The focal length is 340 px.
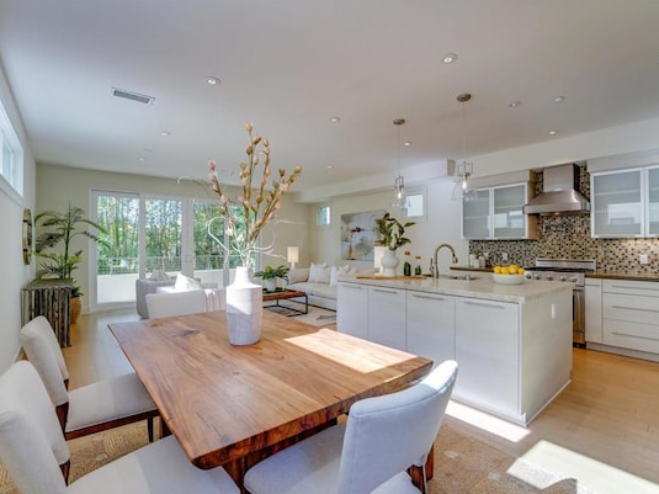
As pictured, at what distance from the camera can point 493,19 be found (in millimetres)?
2065

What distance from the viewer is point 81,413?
163 centimetres

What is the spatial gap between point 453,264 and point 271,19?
484cm

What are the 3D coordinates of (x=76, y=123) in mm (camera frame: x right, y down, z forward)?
(-2881, -1413, 4006)

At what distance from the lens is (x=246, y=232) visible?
1.71 metres

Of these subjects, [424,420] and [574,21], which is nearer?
[424,420]

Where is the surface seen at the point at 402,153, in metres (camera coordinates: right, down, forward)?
(1.11, -1.42, 5.13)

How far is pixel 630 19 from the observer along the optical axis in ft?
6.67

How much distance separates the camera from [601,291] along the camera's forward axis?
3.89 metres

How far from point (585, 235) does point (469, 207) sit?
1635 millimetres

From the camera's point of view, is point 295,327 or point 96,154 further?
point 96,154

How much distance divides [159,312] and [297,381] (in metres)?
1.72

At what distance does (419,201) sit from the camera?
6524mm

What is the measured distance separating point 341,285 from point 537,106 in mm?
2690

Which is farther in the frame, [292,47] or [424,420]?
[292,47]

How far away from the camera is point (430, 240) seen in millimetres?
6326

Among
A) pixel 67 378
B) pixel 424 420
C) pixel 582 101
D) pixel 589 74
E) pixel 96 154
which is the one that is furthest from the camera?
pixel 96 154

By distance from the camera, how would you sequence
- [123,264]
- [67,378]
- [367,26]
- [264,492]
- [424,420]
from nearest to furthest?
[424,420] → [264,492] → [67,378] → [367,26] → [123,264]

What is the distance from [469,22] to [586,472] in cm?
271

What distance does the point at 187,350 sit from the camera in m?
1.66

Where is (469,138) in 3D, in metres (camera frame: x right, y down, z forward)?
(1.84, -1.42, 4.36)

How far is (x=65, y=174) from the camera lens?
248 inches

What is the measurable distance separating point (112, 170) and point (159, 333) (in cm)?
583
